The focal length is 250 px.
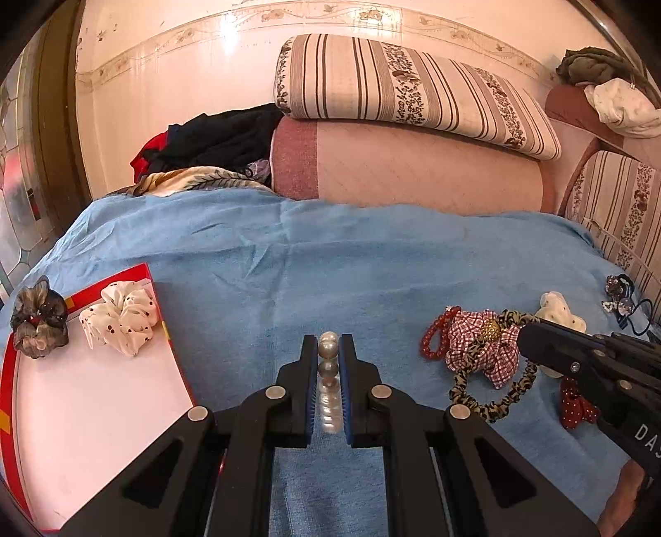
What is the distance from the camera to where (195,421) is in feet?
0.198

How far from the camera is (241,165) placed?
1.753 feet

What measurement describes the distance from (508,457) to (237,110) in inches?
32.57

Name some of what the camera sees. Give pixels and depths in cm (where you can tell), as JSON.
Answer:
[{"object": "red-rimmed tray", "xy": [83, 413]}, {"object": "white dotted scrunchie", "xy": [120, 318], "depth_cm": 17.3}, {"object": "dark scrunchie", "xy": [37, 318]}, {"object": "pearl bracelet", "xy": [329, 372]}]

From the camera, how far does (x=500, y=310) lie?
25.0 cm

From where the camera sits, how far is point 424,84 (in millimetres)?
396

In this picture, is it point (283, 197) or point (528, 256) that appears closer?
point (528, 256)

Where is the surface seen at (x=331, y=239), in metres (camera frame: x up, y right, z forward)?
(0.053, 0.004, 0.355)

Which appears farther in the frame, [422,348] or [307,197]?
[307,197]

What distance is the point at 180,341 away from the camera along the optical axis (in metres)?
0.205

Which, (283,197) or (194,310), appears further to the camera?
(283,197)

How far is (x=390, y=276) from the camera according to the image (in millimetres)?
297

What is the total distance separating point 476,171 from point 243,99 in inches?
27.21

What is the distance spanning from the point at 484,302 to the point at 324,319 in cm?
19.2

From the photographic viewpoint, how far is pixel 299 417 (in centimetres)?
7.1

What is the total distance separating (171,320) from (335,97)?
452 mm

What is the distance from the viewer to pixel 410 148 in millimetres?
471

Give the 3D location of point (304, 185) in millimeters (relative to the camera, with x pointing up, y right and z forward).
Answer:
(192, -51, 508)
